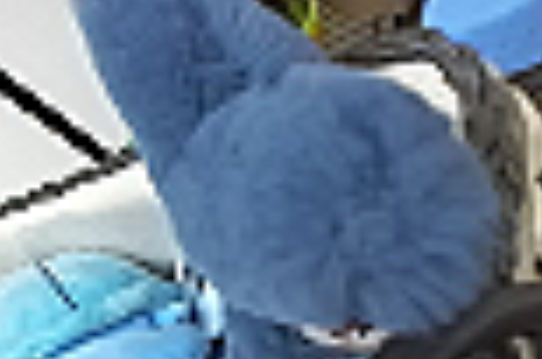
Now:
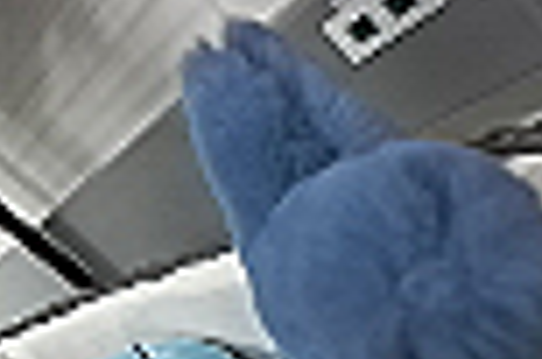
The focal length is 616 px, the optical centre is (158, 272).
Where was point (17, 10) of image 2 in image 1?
out of view
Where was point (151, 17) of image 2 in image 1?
out of view
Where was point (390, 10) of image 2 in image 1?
out of view
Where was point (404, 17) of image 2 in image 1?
out of view
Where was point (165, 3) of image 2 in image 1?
out of view
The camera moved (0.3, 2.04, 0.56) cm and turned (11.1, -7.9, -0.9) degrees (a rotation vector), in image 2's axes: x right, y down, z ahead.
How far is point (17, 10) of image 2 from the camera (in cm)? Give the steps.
Same point in image 1: out of view, so can't triangulate
Depth by eye ≈ 59.7 cm
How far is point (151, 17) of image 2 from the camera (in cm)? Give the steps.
Same point in image 1: out of view, so can't triangulate
Depth by eye ≈ 52.5 cm
